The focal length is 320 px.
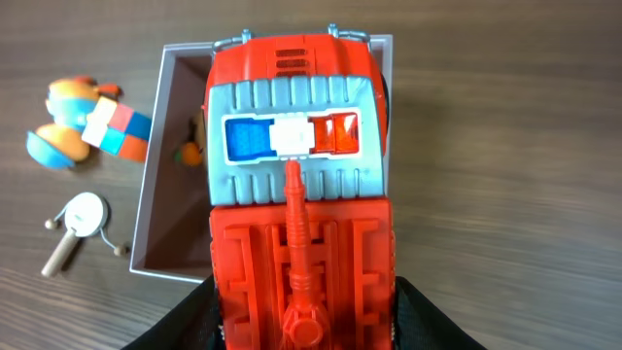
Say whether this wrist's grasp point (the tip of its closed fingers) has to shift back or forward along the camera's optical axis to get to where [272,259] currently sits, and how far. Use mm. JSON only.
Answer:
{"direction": "back", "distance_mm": 17}

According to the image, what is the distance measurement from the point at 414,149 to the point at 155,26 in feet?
1.135

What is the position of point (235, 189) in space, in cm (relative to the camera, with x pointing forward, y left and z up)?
(7.9, 1.8, -0.4)

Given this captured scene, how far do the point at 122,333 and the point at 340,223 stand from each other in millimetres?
368

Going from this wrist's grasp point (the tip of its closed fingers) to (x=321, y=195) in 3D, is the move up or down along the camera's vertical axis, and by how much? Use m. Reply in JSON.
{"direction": "up", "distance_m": 0.029}

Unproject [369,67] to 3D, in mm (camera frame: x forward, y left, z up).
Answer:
(82, -16, 28)

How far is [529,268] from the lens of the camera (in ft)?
0.881

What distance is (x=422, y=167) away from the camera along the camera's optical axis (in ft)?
0.984

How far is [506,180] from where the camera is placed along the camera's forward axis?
28.3 centimetres

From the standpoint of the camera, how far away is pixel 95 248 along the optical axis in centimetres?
36.0

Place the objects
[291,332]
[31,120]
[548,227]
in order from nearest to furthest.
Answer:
[291,332] < [548,227] < [31,120]

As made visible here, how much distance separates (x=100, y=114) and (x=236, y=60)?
31.3 cm

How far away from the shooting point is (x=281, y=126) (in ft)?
0.252

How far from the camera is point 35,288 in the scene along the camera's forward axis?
0.368m

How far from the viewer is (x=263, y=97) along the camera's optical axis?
0.077 meters

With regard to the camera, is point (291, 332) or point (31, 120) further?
point (31, 120)

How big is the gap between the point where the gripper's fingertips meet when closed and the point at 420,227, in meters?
0.224

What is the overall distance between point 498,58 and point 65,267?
519 mm

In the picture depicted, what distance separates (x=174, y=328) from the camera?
62 millimetres

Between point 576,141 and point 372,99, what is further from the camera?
point 576,141

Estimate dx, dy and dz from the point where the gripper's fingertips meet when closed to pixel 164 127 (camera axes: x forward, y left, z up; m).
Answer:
(0.176, 0.123, 0.074)

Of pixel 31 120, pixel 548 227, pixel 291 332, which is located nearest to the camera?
pixel 291 332

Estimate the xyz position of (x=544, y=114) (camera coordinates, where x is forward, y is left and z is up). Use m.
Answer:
(0.285, -0.216, 0.054)

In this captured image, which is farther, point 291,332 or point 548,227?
point 548,227

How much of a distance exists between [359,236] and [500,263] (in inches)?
10.20

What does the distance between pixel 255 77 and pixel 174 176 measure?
0.771ft

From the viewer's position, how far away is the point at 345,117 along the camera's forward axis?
0.252 ft
